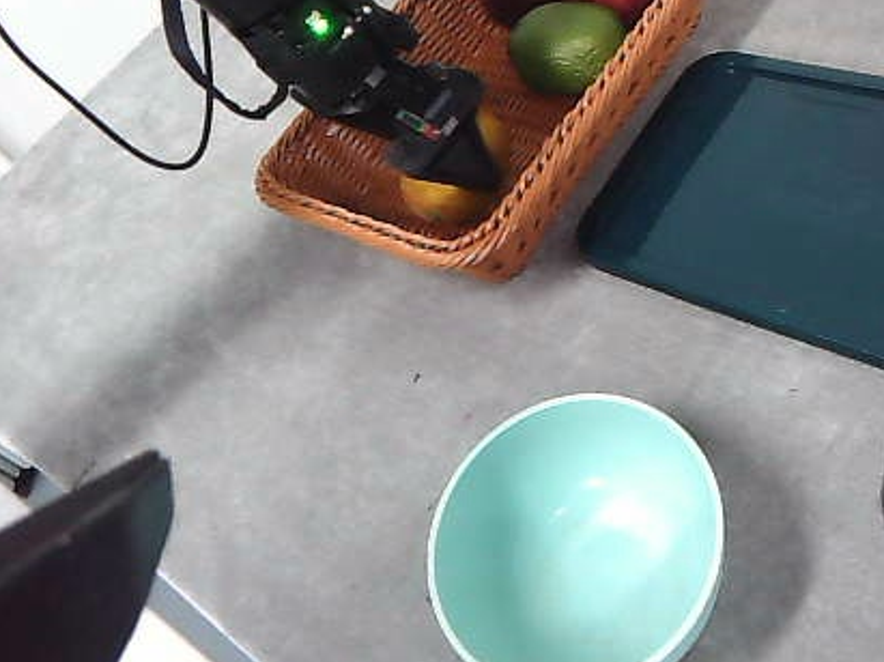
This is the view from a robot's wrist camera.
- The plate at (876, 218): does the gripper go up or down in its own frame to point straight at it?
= down
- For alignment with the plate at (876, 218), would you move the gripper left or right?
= right
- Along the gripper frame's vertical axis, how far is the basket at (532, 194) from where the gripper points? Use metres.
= 0.079 down
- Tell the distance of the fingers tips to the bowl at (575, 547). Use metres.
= 0.320
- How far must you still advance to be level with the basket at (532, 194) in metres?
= 0.357
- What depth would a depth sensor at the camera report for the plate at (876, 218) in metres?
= 0.474
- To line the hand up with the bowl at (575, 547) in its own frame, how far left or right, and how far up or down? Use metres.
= 0.021 right / 0.205 down
